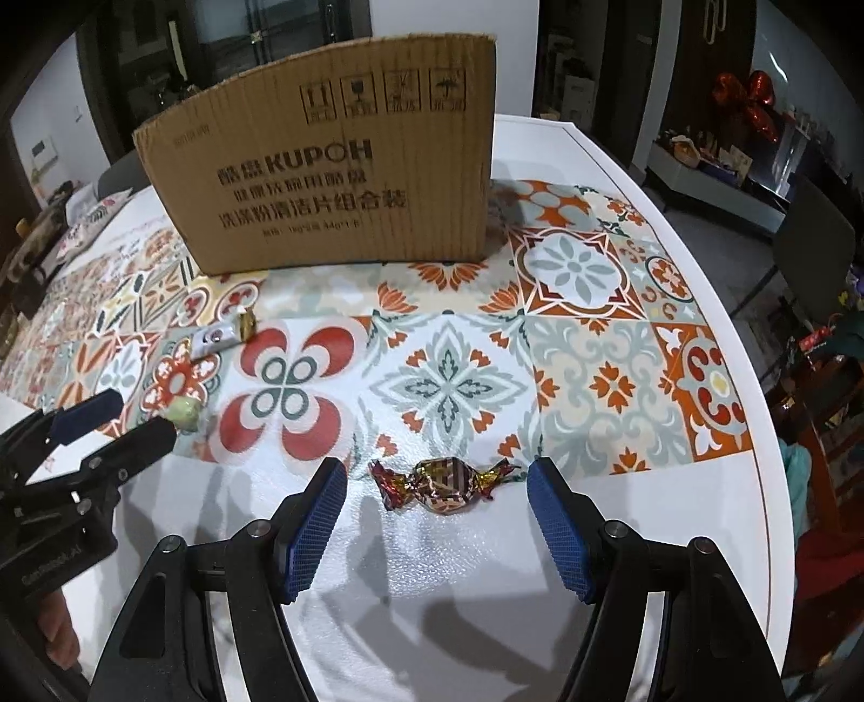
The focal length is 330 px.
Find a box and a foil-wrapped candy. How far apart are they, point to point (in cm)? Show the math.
Box: at (346, 152), depth ≈ 14.4 cm
Foil-wrapped candy: at (445, 486), depth ≈ 12.6 cm
Gap in the image plane ≈ 17.0 cm
Depth gap = 14.4 - 12.6 = 1.8 cm
Distance = √(gap in the image plane² + depth gap²) = √(17.0² + 1.8²) = 17.1 cm
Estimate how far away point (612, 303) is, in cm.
19.7
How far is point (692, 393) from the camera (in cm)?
15.9
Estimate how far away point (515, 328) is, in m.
0.187
